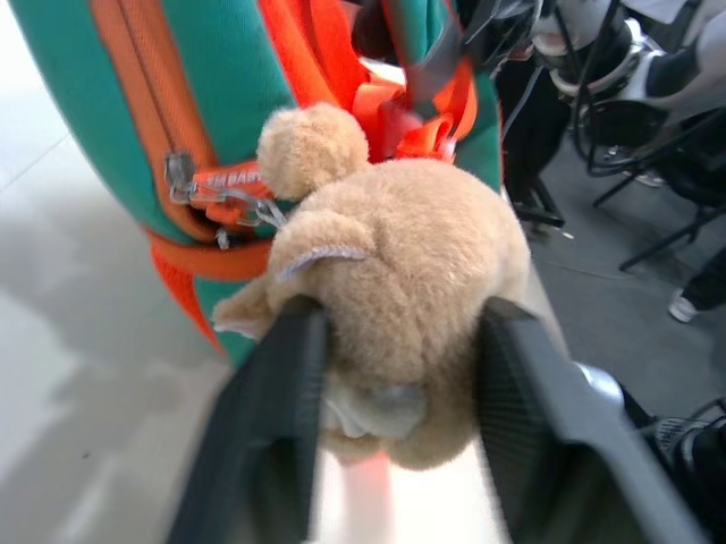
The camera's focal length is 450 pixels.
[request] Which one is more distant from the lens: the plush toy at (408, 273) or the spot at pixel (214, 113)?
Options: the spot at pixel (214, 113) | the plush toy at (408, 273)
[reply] the spot at pixel (214, 113)
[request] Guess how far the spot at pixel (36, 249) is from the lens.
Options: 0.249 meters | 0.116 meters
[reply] 0.249 meters
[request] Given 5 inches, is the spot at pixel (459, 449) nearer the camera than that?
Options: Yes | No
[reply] Yes
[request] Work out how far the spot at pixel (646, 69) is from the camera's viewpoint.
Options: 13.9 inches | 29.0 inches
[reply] 13.9 inches
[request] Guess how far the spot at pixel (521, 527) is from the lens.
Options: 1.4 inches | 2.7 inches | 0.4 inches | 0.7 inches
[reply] 2.7 inches
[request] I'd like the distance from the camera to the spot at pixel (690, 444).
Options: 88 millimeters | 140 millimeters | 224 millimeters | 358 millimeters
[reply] 358 millimeters
